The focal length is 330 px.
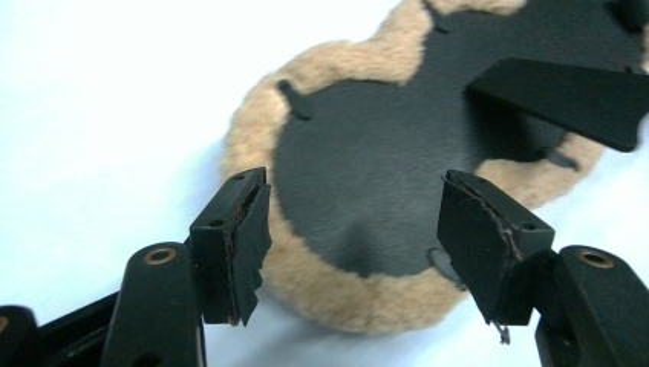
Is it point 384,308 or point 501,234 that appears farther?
point 384,308

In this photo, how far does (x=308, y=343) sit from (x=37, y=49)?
23.9 cm

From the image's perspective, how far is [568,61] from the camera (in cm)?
18.9

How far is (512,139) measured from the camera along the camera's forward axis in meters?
0.17

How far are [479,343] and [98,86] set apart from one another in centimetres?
24.5

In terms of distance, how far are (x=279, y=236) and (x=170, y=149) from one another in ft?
0.30

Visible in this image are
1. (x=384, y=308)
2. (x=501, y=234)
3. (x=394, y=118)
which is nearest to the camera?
(x=501, y=234)

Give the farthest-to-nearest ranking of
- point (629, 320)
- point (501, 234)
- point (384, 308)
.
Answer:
point (384, 308), point (501, 234), point (629, 320)

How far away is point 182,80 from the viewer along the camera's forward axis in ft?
0.69

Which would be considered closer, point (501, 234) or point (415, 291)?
point (501, 234)

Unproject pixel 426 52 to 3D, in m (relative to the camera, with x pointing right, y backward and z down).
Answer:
(0.052, -0.171, -0.068)

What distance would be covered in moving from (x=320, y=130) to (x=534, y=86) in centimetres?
10.4

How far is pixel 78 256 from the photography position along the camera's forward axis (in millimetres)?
140

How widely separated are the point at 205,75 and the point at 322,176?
0.12 m

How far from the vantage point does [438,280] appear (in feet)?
0.45

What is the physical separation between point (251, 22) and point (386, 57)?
144 mm

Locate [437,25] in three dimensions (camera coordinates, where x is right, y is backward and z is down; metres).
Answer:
(0.060, -0.175, -0.084)

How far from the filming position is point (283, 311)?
0.14 metres

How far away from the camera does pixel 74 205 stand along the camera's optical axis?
0.499 feet

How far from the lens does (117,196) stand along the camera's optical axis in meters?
0.16

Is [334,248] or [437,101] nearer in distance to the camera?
[334,248]

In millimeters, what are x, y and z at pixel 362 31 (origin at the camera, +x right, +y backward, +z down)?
(31, -275, -127)

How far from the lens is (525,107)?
14.8cm
